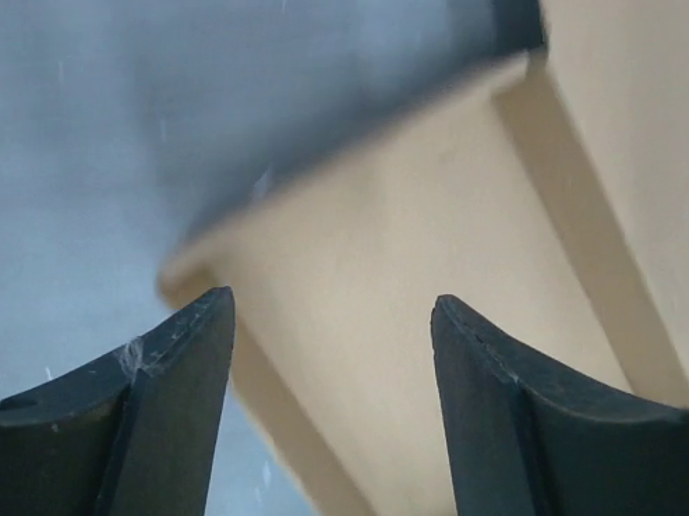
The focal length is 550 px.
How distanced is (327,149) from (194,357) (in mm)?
191

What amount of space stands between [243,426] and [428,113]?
0.685 ft

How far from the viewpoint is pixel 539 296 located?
12.44 inches

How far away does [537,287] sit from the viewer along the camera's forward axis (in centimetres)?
31.4

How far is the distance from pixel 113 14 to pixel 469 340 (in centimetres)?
24.2

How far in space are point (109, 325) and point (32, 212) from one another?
0.072 metres

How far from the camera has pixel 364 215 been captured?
0.965 feet

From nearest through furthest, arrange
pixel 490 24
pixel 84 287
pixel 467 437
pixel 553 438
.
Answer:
pixel 553 438 → pixel 467 437 → pixel 490 24 → pixel 84 287

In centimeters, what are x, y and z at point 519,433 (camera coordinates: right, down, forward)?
(2.5, 2.5, 7.9)

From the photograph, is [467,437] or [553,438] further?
[467,437]

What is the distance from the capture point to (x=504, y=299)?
31.5 cm

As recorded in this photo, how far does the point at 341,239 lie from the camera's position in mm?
297

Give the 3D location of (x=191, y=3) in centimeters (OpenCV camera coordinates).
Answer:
(-7.4, -12.4, 25.8)

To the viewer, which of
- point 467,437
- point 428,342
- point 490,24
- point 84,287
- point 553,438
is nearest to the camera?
point 553,438

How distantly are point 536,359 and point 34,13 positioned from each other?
0.276m

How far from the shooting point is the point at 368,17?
0.874 ft

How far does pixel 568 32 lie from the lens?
0.778 feet

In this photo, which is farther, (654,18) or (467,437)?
(654,18)

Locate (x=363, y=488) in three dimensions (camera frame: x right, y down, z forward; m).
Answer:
(0.011, 0.142, 0.343)

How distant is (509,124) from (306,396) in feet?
0.623

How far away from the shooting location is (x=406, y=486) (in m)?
0.345

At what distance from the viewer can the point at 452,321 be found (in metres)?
0.122
